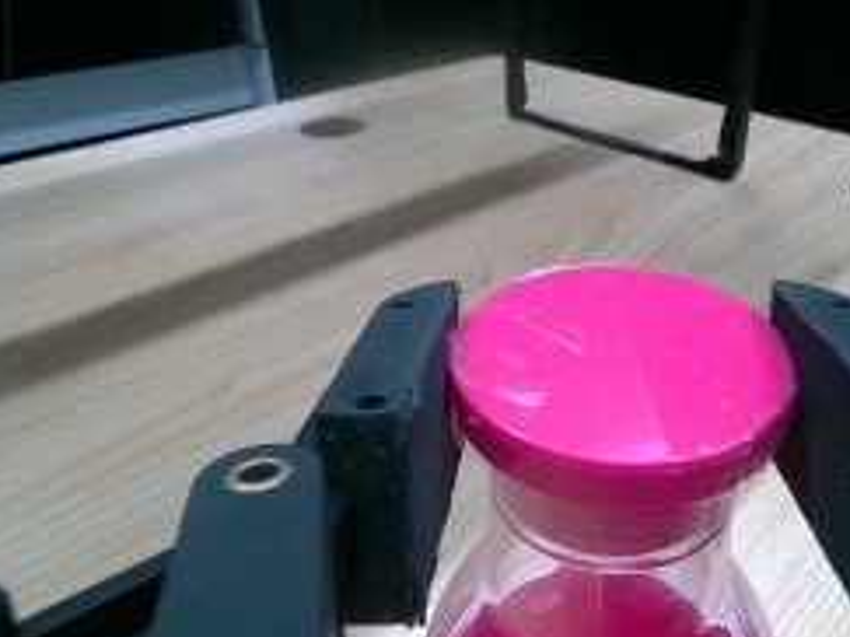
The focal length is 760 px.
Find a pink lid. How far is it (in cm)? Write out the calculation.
Location: (624, 376)
Edges: (456, 386), (795, 386)
Apparent size = 795 - 456 = 339 px
True size ≈ 3.5 cm
Distance from the camera = focal length × true size / apparent size = 760 × 3.5 / 339 = 7.8 cm
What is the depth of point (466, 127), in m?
0.56
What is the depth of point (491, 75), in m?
0.70
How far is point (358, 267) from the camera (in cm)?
37.4
